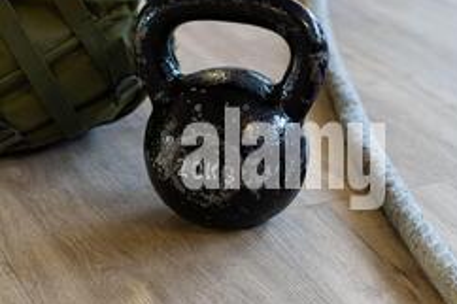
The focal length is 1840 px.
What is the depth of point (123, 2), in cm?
236.3
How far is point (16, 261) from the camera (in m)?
2.182
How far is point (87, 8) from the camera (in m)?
2.340
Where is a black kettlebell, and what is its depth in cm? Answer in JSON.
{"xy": [227, 108], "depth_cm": 217.9}
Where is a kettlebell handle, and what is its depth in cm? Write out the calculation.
Pixel: (240, 14)
Endpoints: (138, 21), (327, 55)
Apparent size = √((327 − 138)² + (55 − 21)²) = 192 px
Physical size ≈ 22.7 cm
Distance from the camera = focal length × physical size ÷ apparent size = 1840 × 22.7 ÷ 192 = 217.5 cm
